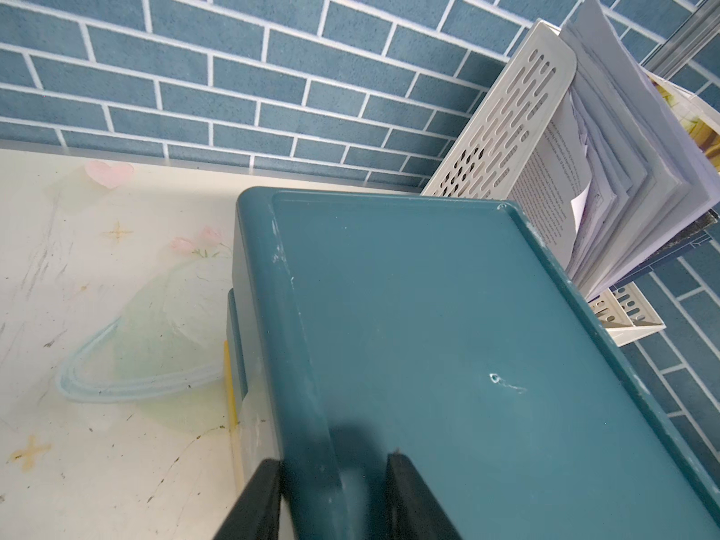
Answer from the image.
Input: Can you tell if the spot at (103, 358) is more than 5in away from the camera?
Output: yep
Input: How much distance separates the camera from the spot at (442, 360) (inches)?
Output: It's 5.0in away.
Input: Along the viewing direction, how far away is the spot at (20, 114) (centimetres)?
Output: About 34.9cm from the camera.
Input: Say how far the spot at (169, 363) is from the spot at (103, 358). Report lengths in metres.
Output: About 0.058m apart.
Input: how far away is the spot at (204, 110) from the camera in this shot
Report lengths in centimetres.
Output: Somewhere near 40.9cm.
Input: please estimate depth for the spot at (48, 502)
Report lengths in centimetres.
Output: Roughly 20.2cm from the viewpoint.
